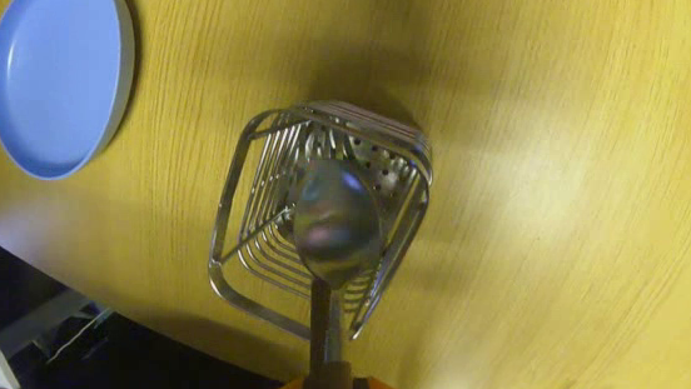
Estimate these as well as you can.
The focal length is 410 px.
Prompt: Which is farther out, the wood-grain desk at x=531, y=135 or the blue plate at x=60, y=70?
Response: blue plate

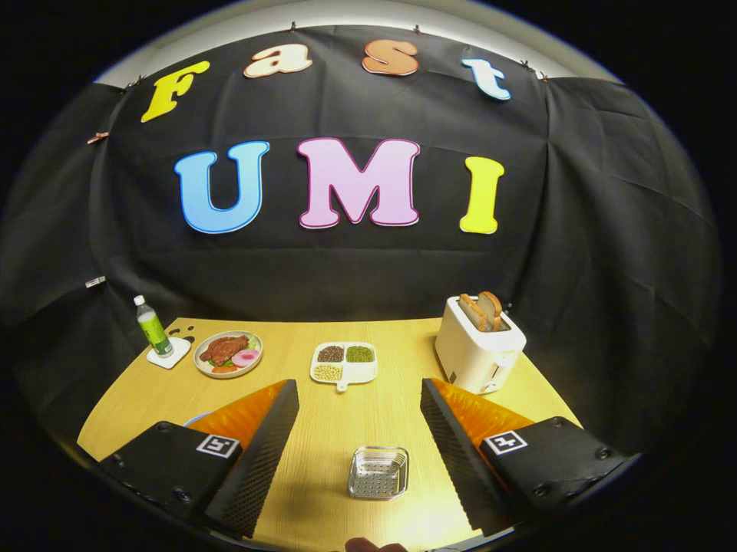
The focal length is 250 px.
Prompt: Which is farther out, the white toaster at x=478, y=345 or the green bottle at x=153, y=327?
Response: green bottle

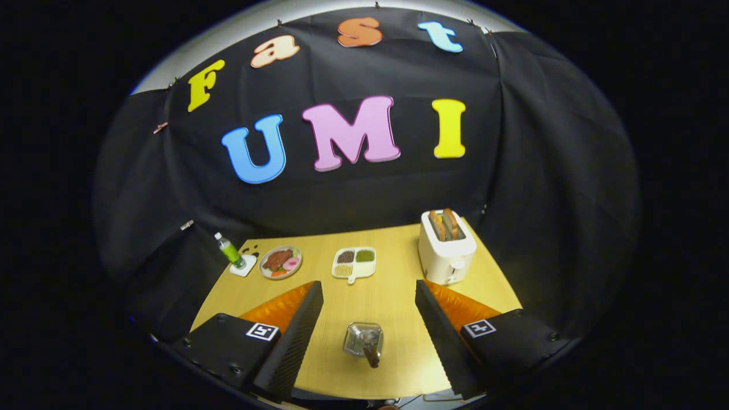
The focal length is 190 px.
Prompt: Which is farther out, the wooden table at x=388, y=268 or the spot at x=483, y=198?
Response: spot at x=483, y=198

